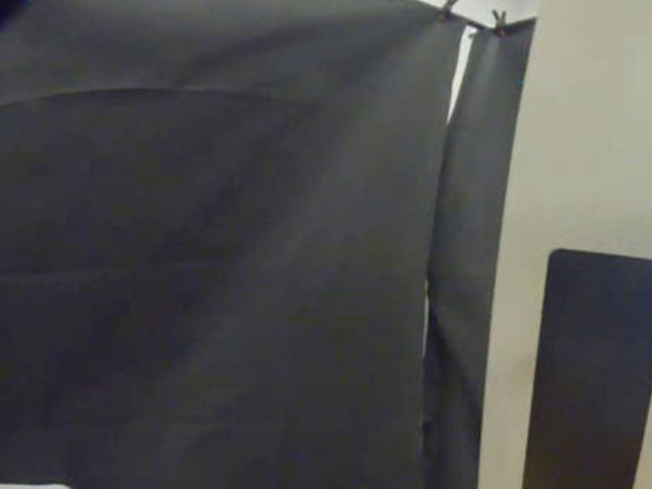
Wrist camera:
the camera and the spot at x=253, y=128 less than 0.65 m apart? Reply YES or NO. NO
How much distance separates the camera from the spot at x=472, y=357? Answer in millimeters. It's roughly 1033 mm from the lens.
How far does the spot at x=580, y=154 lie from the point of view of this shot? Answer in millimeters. About 154 mm from the camera.
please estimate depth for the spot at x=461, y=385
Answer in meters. The camera is 1.054 m from the spot at x=461, y=385.
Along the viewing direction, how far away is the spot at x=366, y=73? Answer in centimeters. It's roughly 108.4 cm from the lens.
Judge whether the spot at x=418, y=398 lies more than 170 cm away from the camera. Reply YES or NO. NO
